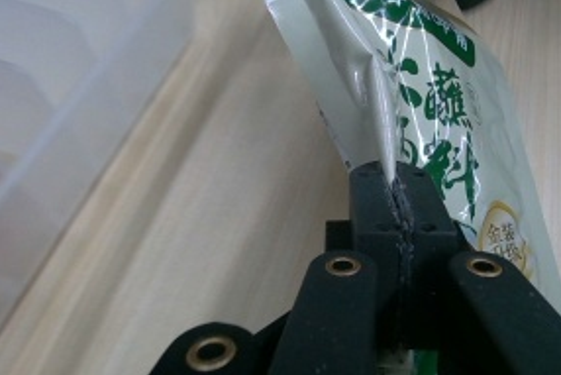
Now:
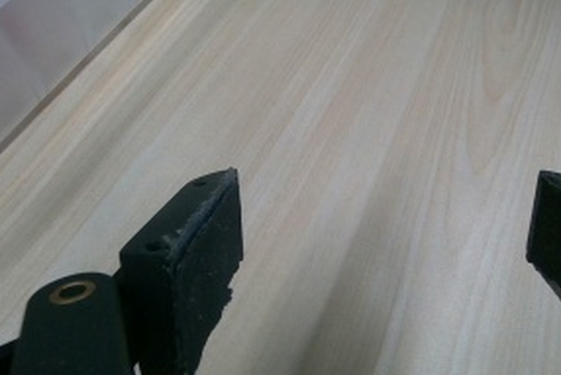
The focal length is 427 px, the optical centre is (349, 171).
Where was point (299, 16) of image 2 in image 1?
[265, 140]
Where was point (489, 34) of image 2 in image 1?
hidden
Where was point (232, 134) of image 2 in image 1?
[213, 288]
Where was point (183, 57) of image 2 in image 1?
[155, 211]
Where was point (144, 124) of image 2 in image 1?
[124, 296]
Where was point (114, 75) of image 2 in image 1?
[90, 246]
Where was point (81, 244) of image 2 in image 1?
out of view
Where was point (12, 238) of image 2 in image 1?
out of view
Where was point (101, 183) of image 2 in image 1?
[87, 372]
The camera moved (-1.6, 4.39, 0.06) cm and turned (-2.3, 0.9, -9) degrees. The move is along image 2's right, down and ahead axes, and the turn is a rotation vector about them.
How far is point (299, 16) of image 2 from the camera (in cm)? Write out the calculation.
Match in image 1: (265, 140)
Lens distortion: small
With the camera's turn undone = (265, 140) rotated by (2.3, -0.9, 9) degrees = (265, 109)
Shift in y = 109 − 16 = 93 px
Pixels from centre = 109 − 171 = -62 px
Depth = (focal length × move down − pixels from centre × move ahead) ÷ shift = (427 × 4.39 − (-62) × 0.06) ÷ 93 = (1874.53 − (-3.72)) ÷ 93 = 1878.25 ÷ 93 = 20.2 cm
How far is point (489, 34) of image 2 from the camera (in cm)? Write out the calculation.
Match in image 1: hidden, so can't triangulate
Depth by eye ≈ 22.6 cm
